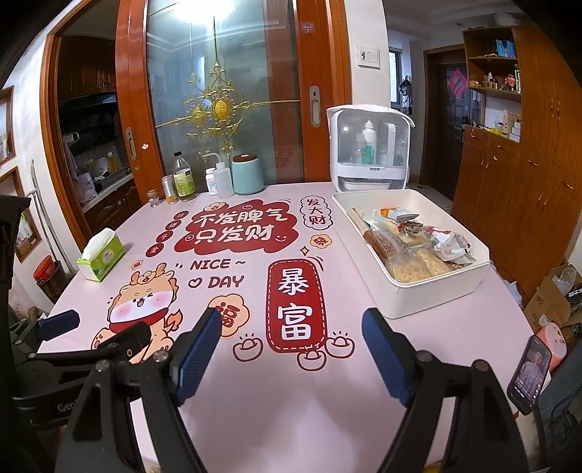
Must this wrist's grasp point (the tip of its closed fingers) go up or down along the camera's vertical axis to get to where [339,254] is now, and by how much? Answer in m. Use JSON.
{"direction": "up", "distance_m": 0.029}

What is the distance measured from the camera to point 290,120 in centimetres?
73.3

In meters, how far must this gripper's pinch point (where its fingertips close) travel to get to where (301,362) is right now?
0.184

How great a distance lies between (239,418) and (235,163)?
0.727 m

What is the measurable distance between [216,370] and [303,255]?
285mm

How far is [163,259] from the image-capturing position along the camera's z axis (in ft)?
1.592

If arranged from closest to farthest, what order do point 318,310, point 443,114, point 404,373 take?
point 404,373
point 318,310
point 443,114

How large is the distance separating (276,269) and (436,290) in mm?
292

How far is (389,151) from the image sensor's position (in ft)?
1.951

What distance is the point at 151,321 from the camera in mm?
331

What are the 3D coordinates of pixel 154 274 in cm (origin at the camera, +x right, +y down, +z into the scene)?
(-31.3, 5.5, 43.9)

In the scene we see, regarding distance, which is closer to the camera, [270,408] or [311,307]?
[270,408]

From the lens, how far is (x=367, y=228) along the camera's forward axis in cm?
33.3

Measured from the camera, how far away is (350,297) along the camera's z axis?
36.2cm

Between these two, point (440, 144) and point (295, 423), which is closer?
point (295, 423)

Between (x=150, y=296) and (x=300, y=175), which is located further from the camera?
(x=300, y=175)

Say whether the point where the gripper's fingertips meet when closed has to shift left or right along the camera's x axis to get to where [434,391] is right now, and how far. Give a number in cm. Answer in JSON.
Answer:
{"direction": "right", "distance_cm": 5.2}

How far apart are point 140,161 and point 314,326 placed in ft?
3.235

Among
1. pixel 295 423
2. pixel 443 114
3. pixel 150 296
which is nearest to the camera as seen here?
pixel 295 423

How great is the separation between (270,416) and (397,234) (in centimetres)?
40.1

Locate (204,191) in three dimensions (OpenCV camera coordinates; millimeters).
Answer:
(-367, -251, 869)

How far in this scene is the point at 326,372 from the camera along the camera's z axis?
0.258m

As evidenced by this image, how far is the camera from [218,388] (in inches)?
9.53

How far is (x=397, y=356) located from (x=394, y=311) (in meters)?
0.249

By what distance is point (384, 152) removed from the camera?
0.609m

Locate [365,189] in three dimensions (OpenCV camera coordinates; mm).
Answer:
(242, -199, 680)

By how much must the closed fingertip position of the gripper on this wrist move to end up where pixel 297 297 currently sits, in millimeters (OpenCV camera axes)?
(9, 43, 244)
